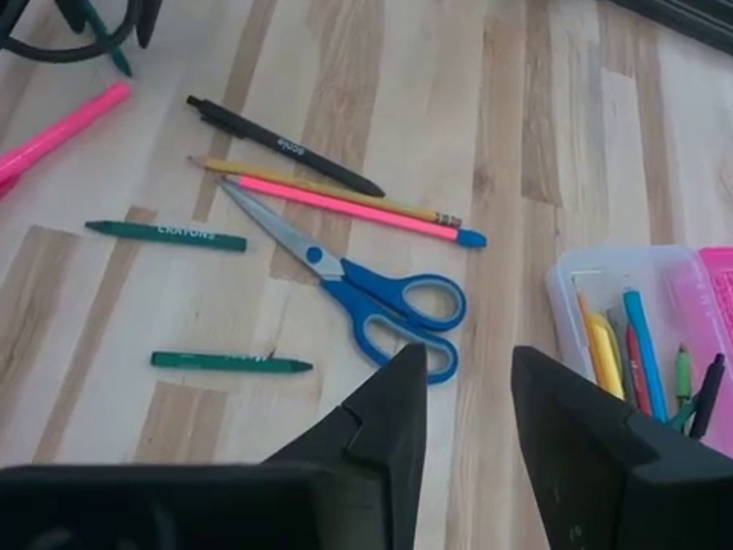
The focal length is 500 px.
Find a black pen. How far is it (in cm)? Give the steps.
Location: (217, 115)
Edges: (187, 101), (382, 196)
Apparent size = √((382 − 187)² + (196 − 101)²) = 217 px
True size ≈ 14.3 cm
Depth = focal length × true size / apparent size = 500 × 14.3 / 217 = 32.9 cm
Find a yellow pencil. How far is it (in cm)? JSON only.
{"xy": [217, 165], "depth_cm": 32.1}
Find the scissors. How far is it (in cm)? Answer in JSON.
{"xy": [370, 295], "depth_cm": 32.6}
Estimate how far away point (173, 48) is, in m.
0.344
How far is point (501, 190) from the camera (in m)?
0.402
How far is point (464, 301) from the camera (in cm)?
34.1
